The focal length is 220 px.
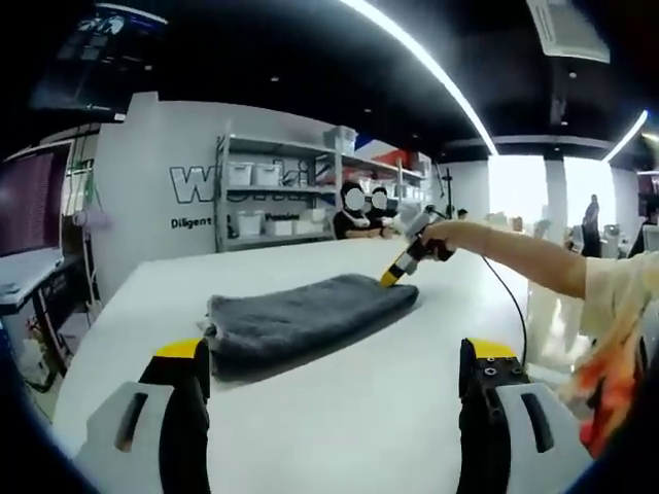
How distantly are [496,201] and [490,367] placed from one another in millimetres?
5807

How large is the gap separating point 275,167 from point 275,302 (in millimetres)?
2192

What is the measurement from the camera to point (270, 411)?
0.153 m

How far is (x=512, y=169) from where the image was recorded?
3.702 meters

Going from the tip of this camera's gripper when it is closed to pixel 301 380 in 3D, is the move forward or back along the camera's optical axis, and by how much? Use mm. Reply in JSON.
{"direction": "forward", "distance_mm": 78}

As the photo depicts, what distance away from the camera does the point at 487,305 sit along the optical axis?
35.2cm

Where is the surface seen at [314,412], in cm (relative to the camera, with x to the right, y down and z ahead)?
(-1.7, 14.9, 15.7)

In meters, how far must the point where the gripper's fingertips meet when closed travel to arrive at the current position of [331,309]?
0.203

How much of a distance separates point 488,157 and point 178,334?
243.58 inches

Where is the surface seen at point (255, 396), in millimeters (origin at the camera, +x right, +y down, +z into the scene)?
(-76, 147, 169)

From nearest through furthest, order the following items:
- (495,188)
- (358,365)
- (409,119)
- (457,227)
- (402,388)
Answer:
(402,388)
(358,365)
(457,227)
(409,119)
(495,188)

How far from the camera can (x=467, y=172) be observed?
4.704 meters

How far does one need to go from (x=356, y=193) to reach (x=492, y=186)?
4.513 m

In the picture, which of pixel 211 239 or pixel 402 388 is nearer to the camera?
pixel 402 388

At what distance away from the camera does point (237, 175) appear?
1.994m

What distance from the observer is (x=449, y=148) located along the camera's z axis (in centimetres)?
477.0

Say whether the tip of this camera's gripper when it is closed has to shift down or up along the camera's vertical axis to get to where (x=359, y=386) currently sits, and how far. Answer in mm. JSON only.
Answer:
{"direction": "down", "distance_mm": 93}

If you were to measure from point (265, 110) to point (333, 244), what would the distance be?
101.14 inches

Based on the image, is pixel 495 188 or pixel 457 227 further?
pixel 495 188

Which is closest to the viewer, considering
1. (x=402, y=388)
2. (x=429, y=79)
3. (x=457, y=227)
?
(x=402, y=388)

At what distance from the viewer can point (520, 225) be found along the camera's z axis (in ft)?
9.062

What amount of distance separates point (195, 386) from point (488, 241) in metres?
0.456

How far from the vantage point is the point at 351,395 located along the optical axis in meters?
0.178

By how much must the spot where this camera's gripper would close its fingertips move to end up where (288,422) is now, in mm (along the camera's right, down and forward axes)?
(-36, 101, 17)

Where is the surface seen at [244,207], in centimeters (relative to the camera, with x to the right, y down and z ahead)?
(-114.8, -52.1, 264.5)

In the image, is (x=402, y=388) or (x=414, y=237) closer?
(x=402, y=388)

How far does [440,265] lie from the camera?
0.716m
